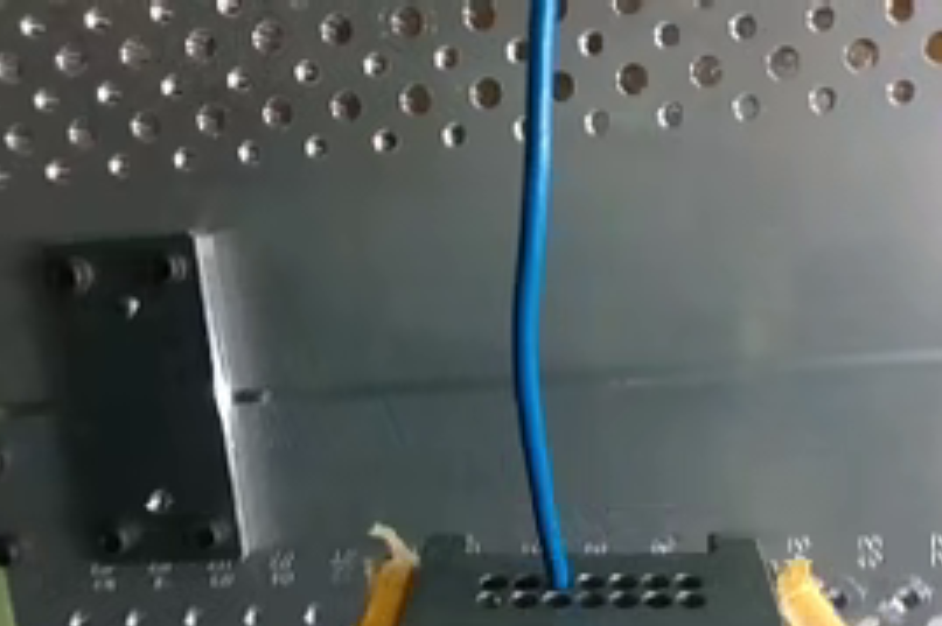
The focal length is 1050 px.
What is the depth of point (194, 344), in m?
0.31
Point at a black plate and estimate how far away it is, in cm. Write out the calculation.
Position in the image: (148, 410)
Endpoints: (112, 240), (158, 558)
Size in pixels = √((158 - 112)² + (558 - 240)²) = 321 px
Physical size ≈ 9.7 cm
Distance from the camera = focal length × physical size / size in pixels = 1050 × 9.7 / 321 = 31.7 cm
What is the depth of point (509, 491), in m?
0.32
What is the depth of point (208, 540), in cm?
32.6
